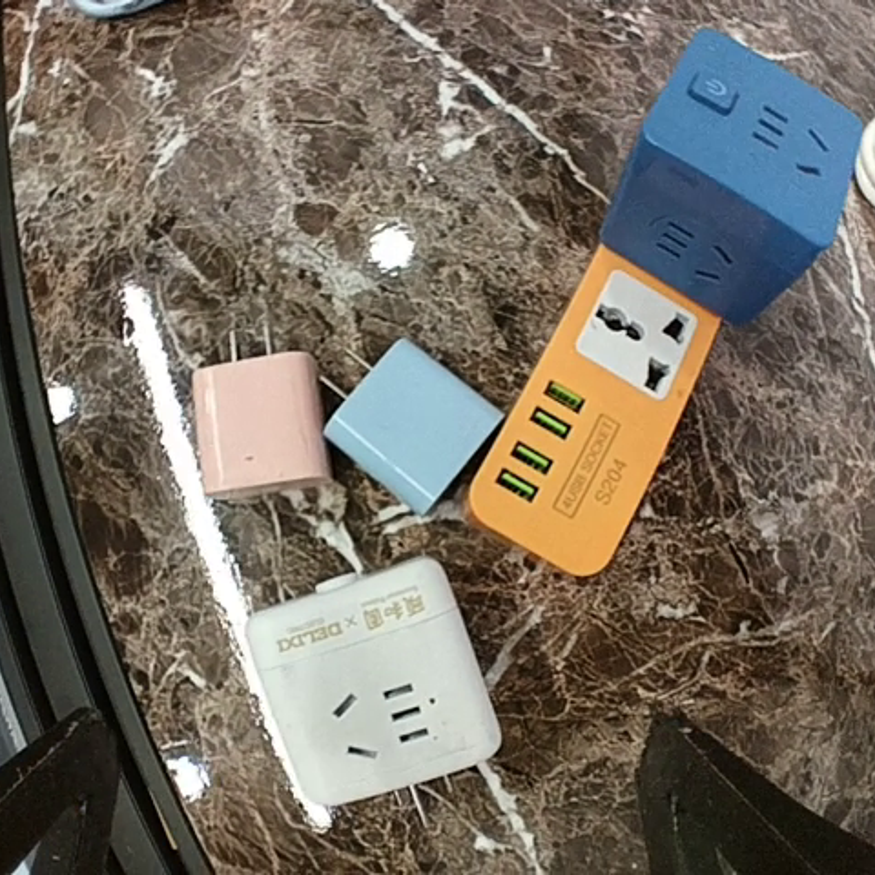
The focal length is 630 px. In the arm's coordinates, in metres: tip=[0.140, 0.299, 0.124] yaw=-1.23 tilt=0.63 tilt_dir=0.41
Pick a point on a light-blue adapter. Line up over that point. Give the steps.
Light-blue adapter: pixel (411, 425)
Spot straight below the gripper: (393, 684)
Offset right in the image ≈ 0.005 m
Offset up in the image ≈ 0.072 m
Image right, in the arm's axes = (cos(yaw), sin(yaw)) = (cos(-1.23), sin(-1.23)) = (0.334, -0.942)
Image up, in the arm's axes = (-sin(yaw), cos(yaw)) = (0.942, 0.334)
Move = offset right × image right + offset up × image up = 0.005 × (0.334, -0.942) + 0.072 × (0.942, 0.334) = (0.069, 0.019) m
Goal = tip + move = (0.140, 0.299) + (0.069, 0.019) = (0.209, 0.318) m
Length of the move = √(0.069² + 0.019²) = 0.072 m
Lined up before moving (within 0.02 m)? 0.072 ≥ 0.02, so no
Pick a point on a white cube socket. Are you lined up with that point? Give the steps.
White cube socket: pixel (374, 702)
Spot straight below the gripper: (393, 684)
Offset right in the image ≈ -0.005 m
Offset up in the image ≈ -0.005 m
Image right, in the arm's axes = (cos(yaw), sin(yaw)) = (cos(-1.23), sin(-1.23)) = (0.334, -0.942)
Image up, in the arm's axes = (-sin(yaw), cos(yaw)) = (0.942, 0.334)
Move = offset right × image right + offset up × image up = -0.005 × (0.334, -0.942) + (-0.005) × (0.942, 0.334) = (-0.006, 0.003) m
Goal = tip + move = (0.140, 0.299) + (-0.006, 0.003) = (0.134, 0.302) m
Length of the move = √((-0.006)² + 0.003²) = 0.007 m
Lined up (within 0.02 m)? 0.007 < 0.02, so yes
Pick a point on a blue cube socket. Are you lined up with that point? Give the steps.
Blue cube socket: pixel (733, 174)
Spot straight below the gripper: (393, 684)
Offset right in the image ≈ 0.090 m
Offset up in the image ≈ 0.123 m
Image right, in the arm's axes = (cos(yaw), sin(yaw)) = (cos(-1.23), sin(-1.23)) = (0.334, -0.942)
Image up, in the arm's axes = (-sin(yaw), cos(yaw)) = (0.942, 0.334)
Move = offset right × image right + offset up × image up = 0.090 × (0.334, -0.942) + 0.123 × (0.942, 0.334) = (0.146, -0.044) m
Goal = tip + move = (0.140, 0.299) + (0.146, -0.044) = (0.286, 0.255) m
Length of the move = √(0.146² + (-0.044)²) = 0.152 m
Lined up (within 0.02 m)? 0.152 ≥ 0.02, so no
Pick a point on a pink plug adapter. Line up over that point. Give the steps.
Pink plug adapter: pixel (257, 425)
Spot straight below the gripper: (393, 684)
Offset right in the image ≈ -0.043 m
Offset up in the image ≈ 0.074 m
Image right, in the arm's axes = (cos(yaw), sin(yaw)) = (cos(-1.23), sin(-1.23)) = (0.334, -0.942)
Image up, in the arm's axes = (-sin(yaw), cos(yaw)) = (0.942, 0.334)
Move = offset right × image right + offset up × image up = -0.043 × (0.334, -0.942) + 0.074 × (0.942, 0.334) = (0.055, 0.065) m
Goal = tip + move = (0.140, 0.299) + (0.055, 0.065) = (0.195, 0.364) m
Length of the move = √(0.055² + 0.065²) = 0.085 m
Lined up before moving (within 0.02 m)? 0.085 ≥ 0.02, so no
